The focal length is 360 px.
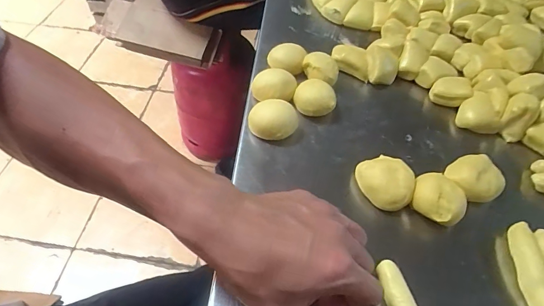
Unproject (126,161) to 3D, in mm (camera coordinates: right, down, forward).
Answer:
(-93, 6, 223)

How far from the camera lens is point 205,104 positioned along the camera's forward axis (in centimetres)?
122.1

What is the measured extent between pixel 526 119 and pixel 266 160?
26.1 cm

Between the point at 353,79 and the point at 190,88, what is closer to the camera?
the point at 353,79

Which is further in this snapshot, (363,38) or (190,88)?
(190,88)

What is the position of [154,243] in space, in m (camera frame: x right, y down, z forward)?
(-0.391, 0.301, 1.175)

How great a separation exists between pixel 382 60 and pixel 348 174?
154 millimetres

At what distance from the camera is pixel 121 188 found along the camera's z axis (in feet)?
0.745

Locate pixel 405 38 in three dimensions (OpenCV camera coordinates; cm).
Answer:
(16.4, -14.2, 45.0)

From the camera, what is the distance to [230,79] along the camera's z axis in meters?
1.176

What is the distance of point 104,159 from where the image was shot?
22.4 cm

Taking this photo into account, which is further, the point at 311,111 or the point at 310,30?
the point at 310,30

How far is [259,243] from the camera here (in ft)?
0.712

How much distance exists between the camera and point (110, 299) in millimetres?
454

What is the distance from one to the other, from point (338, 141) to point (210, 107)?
91.1cm

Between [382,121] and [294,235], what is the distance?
216 mm

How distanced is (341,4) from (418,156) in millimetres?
264

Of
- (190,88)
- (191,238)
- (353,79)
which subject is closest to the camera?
(191,238)

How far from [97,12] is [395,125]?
1.915 metres

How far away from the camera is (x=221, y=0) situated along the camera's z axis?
89.1 centimetres

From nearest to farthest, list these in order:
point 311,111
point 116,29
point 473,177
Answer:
point 473,177
point 311,111
point 116,29

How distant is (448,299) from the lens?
281 millimetres

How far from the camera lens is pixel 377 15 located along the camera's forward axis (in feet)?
1.630
